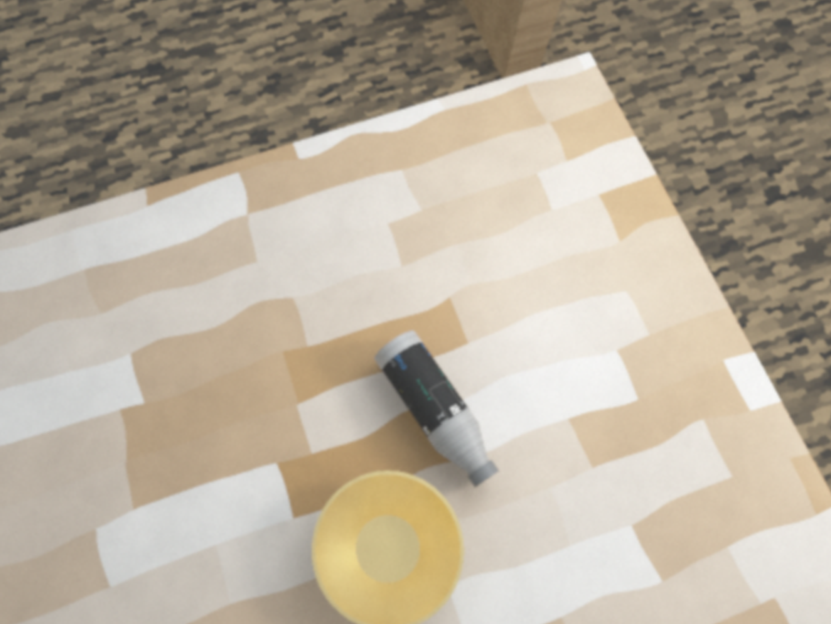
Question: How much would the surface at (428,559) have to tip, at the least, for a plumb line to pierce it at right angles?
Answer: 44 degrees

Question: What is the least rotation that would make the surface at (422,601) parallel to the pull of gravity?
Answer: 42 degrees

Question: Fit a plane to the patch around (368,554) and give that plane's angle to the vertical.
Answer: 90 degrees

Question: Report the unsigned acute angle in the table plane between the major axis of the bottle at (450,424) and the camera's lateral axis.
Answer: 56 degrees

